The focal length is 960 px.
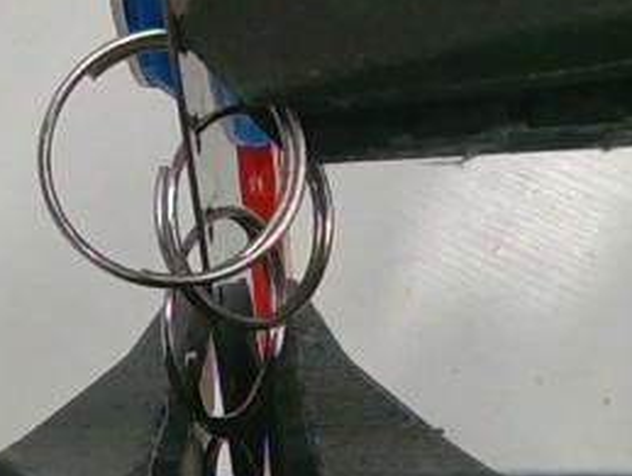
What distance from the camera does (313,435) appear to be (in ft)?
0.28

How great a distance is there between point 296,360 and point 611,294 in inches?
13.88

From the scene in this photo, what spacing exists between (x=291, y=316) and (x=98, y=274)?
0.36m

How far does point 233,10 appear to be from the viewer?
0.313ft

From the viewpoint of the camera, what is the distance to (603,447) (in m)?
0.42

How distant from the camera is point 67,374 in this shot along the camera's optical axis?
45.7cm

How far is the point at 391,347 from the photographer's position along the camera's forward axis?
0.44 metres

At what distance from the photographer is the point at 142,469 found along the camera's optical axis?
0.08 m

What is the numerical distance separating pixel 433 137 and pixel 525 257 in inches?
14.24

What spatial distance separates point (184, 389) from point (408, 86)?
43mm

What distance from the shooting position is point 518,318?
0.44 metres

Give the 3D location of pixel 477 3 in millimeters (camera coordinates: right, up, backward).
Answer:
(12, 18, -72)

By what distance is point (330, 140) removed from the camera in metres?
0.10

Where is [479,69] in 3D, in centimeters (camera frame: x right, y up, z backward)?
(1.3, 1.3, -7.5)

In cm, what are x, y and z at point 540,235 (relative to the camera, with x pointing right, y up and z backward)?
(10.1, 0.2, -44.1)

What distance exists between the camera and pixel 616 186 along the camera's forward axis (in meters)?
0.44
